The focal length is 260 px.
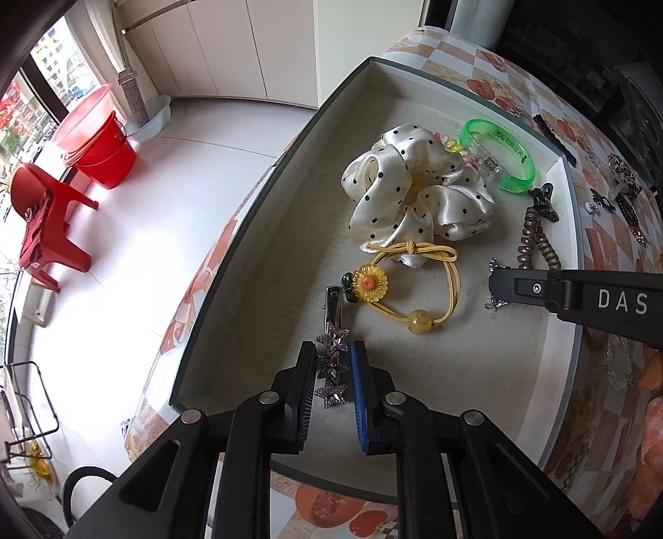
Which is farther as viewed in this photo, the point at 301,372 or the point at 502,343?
the point at 502,343

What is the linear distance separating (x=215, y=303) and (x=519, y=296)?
0.15m

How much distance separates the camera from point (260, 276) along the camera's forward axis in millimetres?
139

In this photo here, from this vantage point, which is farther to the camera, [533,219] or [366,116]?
[366,116]

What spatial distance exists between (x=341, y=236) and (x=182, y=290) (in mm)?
772

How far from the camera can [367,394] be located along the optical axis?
81mm

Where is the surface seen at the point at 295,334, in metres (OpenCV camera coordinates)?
(-0.021, 0.027, 0.132)

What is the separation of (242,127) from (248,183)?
1.076 feet

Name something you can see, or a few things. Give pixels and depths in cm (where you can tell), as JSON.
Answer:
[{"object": "tray", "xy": [265, 257], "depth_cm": 14.1}, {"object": "yellow hair tie", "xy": [408, 286]}, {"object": "polka-dot scrunchie", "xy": [414, 195], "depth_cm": 12.9}, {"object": "star clip", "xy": [332, 365], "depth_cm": 12.2}]

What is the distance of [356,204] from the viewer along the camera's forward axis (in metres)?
0.15

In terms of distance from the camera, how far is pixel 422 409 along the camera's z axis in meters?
0.07

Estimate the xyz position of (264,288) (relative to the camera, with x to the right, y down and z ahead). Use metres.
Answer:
(-0.039, 0.003, 0.138)

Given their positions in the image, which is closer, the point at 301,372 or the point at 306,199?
the point at 301,372

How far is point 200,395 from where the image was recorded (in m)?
0.11

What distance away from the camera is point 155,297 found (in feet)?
2.37

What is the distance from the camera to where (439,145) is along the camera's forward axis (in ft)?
0.39

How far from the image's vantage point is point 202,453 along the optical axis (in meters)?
0.06

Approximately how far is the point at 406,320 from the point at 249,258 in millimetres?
88
